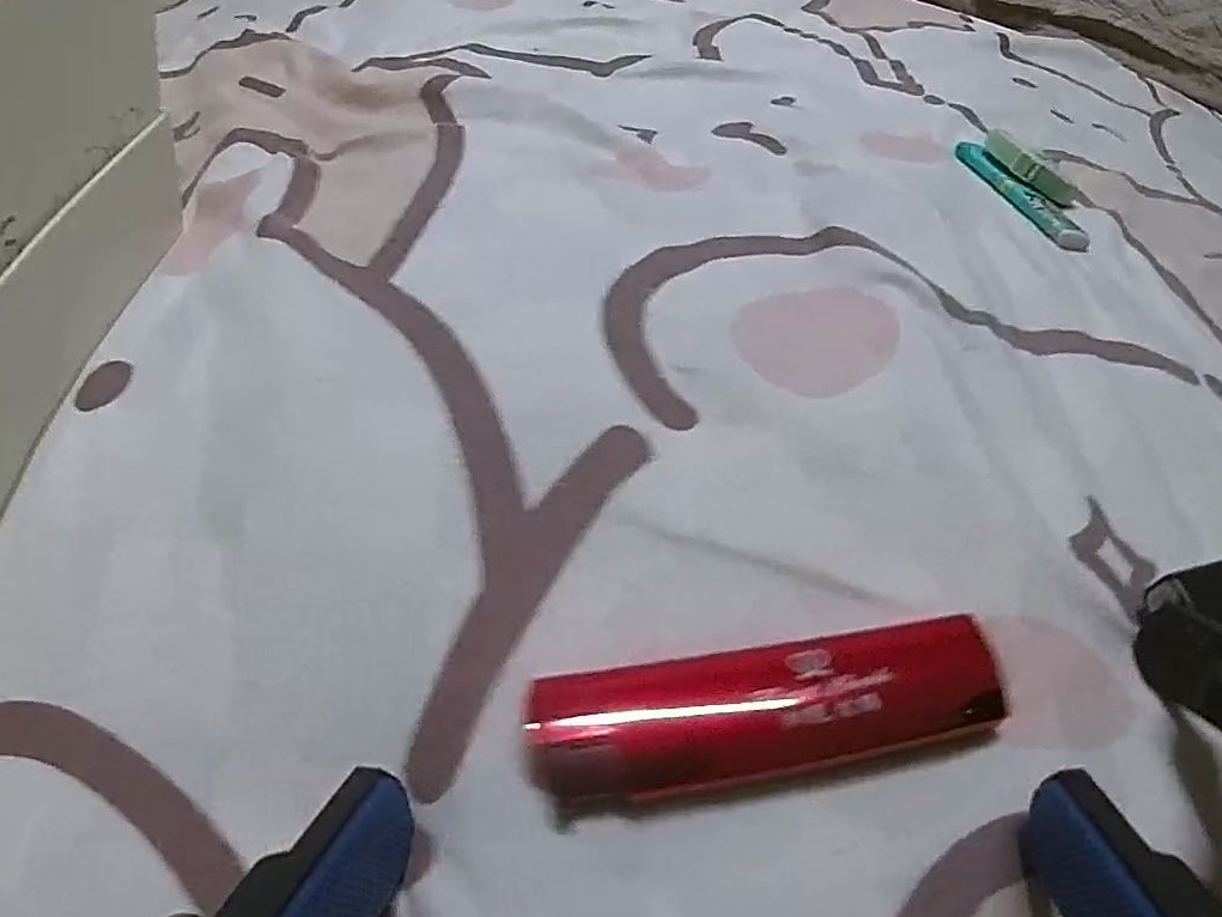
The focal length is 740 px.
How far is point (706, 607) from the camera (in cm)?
13.2
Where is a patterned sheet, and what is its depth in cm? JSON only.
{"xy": [579, 311], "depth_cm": 17.8}
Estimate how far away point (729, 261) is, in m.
0.200
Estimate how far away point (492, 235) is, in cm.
19.6
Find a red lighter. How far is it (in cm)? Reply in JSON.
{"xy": [706, 722], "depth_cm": 11.0}
